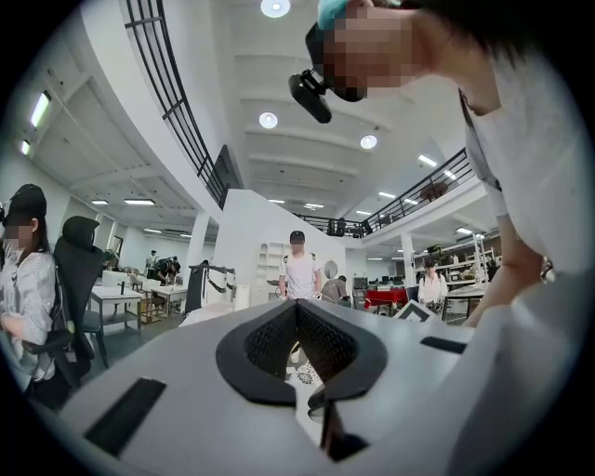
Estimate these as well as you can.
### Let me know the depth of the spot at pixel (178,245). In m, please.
Close to 4.9 m.

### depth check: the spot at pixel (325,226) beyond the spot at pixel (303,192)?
no

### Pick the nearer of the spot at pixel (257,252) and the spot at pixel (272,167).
The spot at pixel (257,252) is closer.

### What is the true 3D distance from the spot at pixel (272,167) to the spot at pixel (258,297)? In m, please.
Looks like 5.4 m.

